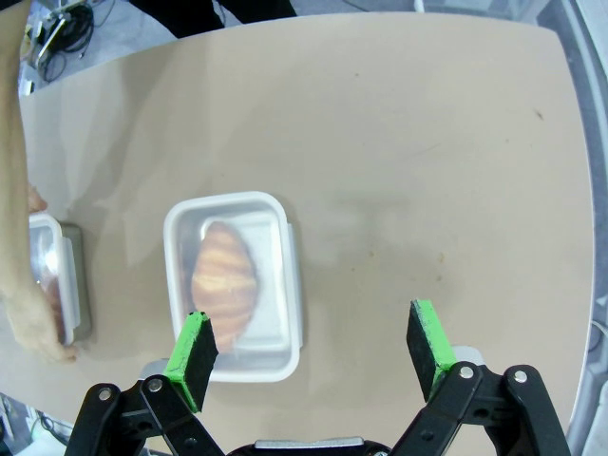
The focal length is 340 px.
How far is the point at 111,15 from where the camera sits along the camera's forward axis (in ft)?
4.511

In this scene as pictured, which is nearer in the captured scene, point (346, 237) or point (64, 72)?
point (346, 237)

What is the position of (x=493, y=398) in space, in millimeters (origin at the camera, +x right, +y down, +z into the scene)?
(53, 46, 80)

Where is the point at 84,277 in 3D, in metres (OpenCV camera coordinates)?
(-0.312, 0.060, 0.417)

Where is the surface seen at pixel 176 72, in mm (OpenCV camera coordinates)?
(-172, -218, 405)

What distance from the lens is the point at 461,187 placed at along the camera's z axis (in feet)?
1.180

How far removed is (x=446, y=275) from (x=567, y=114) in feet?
0.909

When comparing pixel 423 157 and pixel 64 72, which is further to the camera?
pixel 64 72

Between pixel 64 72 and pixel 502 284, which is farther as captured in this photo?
pixel 64 72

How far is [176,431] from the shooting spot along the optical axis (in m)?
0.072

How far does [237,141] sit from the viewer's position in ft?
1.289

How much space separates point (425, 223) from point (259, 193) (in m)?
0.183

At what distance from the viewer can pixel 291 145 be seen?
0.385m

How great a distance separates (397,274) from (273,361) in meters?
0.171

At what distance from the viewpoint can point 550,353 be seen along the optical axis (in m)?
0.342

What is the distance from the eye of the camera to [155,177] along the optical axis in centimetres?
40.7

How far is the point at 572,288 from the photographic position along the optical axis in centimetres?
33.8

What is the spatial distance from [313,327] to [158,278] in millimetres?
202

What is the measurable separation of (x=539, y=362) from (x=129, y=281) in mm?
542

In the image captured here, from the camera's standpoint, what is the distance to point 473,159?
357mm

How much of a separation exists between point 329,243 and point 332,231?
0.014 m
